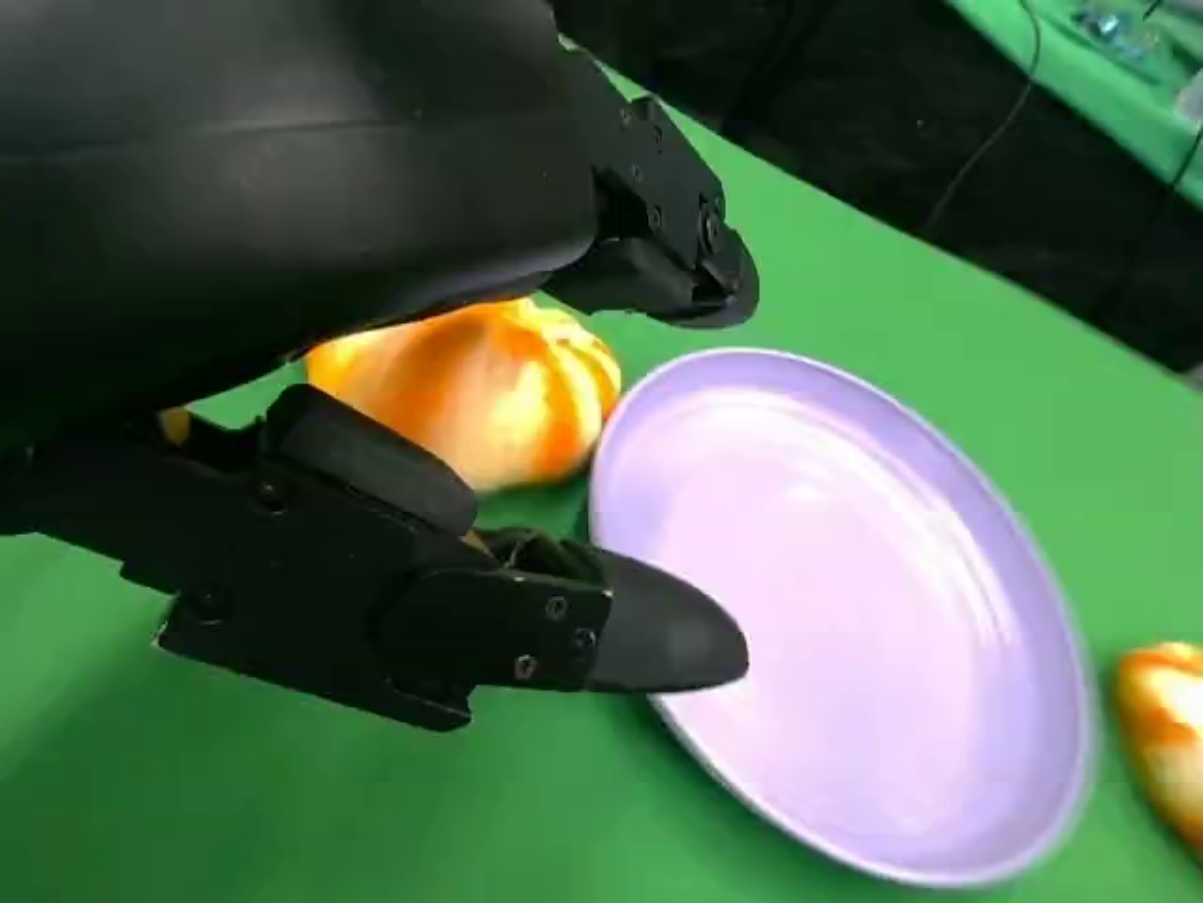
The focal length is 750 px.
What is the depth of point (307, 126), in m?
0.060
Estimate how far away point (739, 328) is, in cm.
37.6
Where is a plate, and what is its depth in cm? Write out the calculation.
Pixel: (908, 719)
Endpoints: (624, 401), (1061, 838)
Apparent size = sqrt((1061 - 624)^2 + (838 - 401)^2) = 618 px
True size ≈ 19.4 cm
Depth = focal length * true size / apparent size = 750 * 19.4 / 618 = 23.5 cm
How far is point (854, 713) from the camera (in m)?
0.253
